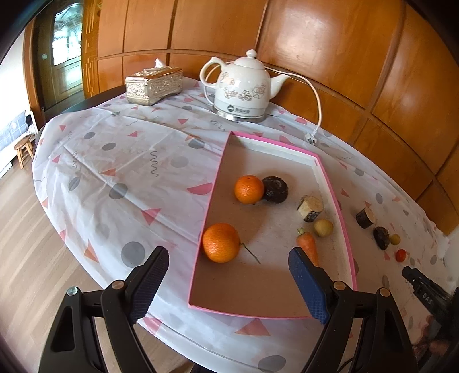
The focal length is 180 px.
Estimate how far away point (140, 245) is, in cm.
17.6
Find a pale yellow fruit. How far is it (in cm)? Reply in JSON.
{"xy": [322, 225], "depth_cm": 21.9}
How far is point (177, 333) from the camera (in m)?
0.139
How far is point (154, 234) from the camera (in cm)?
18.9
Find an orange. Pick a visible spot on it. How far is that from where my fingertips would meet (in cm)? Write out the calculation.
Where the fingertips would meet: pixel (227, 245), depth ≈ 13.1 cm
Orange: pixel (220, 238), depth ≈ 15.9 cm
Forward = object depth - fingertip depth = 15.9 - 13.1 = 2.8 cm
Right of the fingertips ≈ -0.7 cm
Down from the fingertips ≈ 0.1 cm
Straight-line distance = sqrt(forward^2 + right^2 + down^2) = sqrt(2.8^2 + (-0.7)^2 + 0.1^2) = 2.9 cm
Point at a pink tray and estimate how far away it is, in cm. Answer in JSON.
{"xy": [241, 286], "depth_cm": 16.6}
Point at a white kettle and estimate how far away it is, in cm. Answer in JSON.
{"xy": [244, 87], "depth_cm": 35.5}
